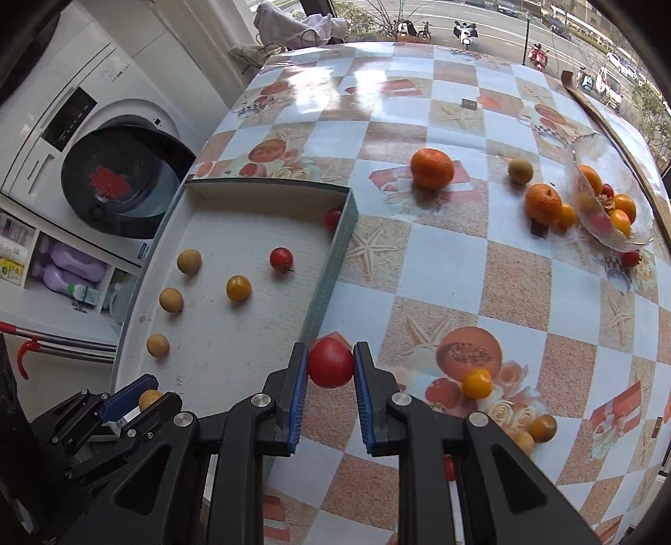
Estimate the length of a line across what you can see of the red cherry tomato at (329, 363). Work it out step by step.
Actual size ≈ 2.5 cm
Opposite edges: (321, 337), (338, 387)
Apparent size = √((338 − 321)² + (387 − 337)²) = 53 px
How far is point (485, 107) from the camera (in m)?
0.215
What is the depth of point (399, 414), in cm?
7.1
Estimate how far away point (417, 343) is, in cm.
17.5
